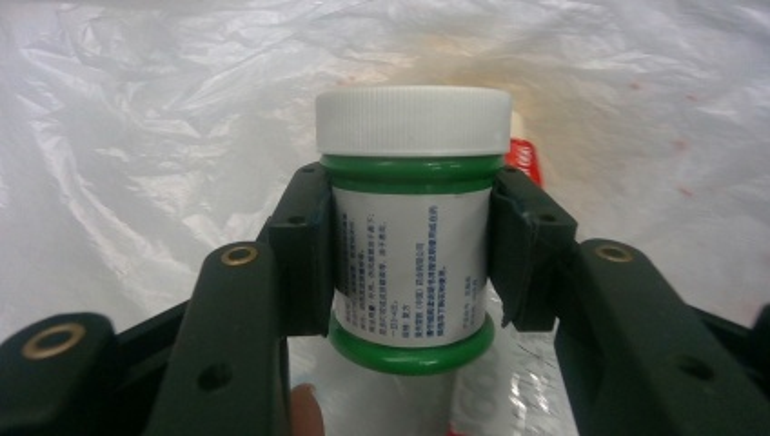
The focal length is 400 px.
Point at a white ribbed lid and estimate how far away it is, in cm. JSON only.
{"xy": [405, 122], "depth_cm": 8.1}
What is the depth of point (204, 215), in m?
0.139
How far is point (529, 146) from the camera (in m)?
0.142
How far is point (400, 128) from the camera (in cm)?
8.1
